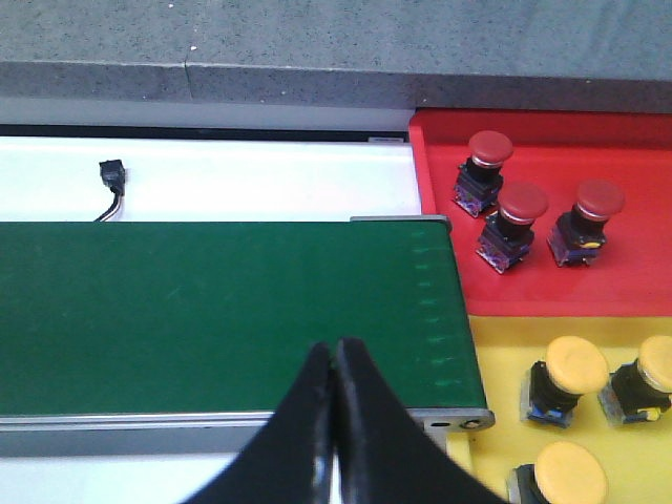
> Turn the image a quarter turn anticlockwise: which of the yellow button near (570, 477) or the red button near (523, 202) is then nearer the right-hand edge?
the yellow button
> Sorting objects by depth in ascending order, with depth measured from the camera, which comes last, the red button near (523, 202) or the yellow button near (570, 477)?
the red button
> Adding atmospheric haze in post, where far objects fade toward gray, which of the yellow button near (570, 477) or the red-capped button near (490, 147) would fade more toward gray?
the red-capped button
